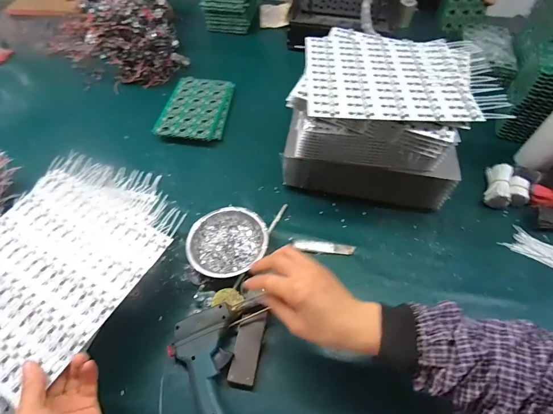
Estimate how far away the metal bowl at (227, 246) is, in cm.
53.0
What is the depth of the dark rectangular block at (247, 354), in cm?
44.7
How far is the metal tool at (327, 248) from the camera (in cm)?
54.7
